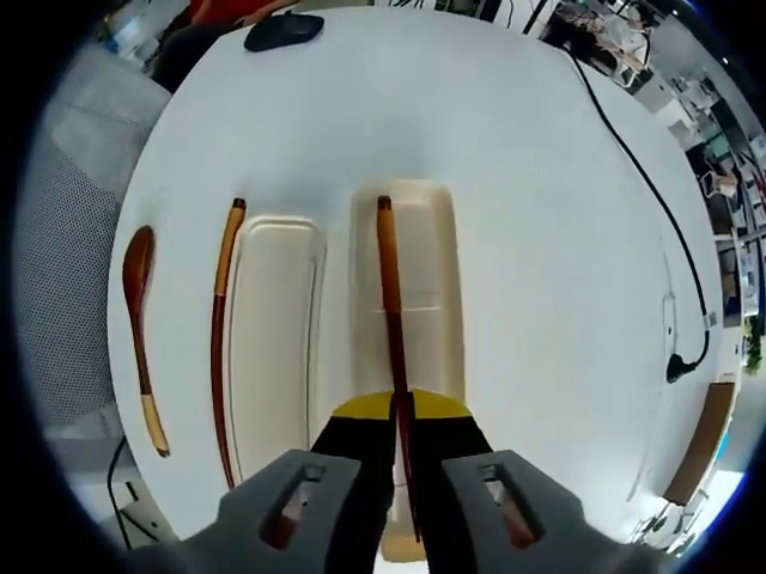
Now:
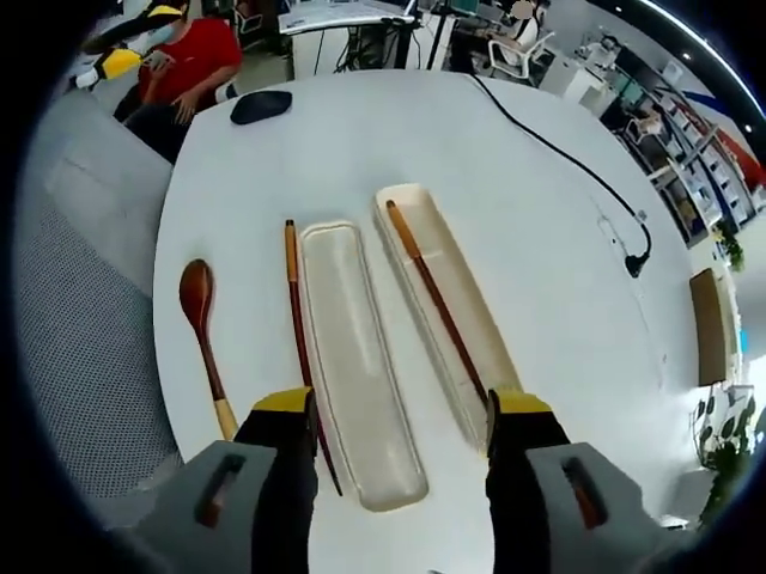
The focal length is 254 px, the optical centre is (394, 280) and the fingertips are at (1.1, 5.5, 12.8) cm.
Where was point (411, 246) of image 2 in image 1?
[389, 279]
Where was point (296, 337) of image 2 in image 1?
[211, 368]
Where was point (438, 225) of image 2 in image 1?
[446, 245]
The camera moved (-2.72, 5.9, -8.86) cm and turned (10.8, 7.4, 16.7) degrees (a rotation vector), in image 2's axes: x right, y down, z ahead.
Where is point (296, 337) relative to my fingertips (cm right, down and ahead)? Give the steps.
Same point in image 1: (211, 368)
Lens distortion: too large to triangulate
Depth ≈ 17.9 cm
Right of the camera ≈ -7.5 cm
Down from the camera ≈ 4.3 cm
Offset = (right, down, depth) - fingertips = (-7.5, 4.3, 17.9) - (1.1, 5.5, 12.8) = (-8.6, -1.2, 5.1) cm
Between the fingers? no
